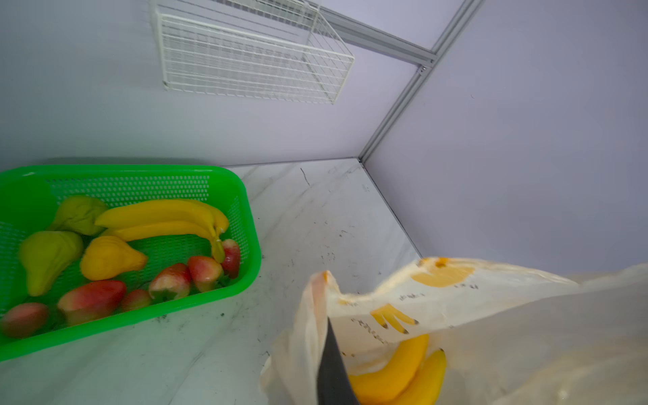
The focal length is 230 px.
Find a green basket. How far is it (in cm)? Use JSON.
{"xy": [251, 269], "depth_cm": 41.4}
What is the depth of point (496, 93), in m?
0.59
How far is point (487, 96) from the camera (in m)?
0.60
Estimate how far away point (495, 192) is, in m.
0.62
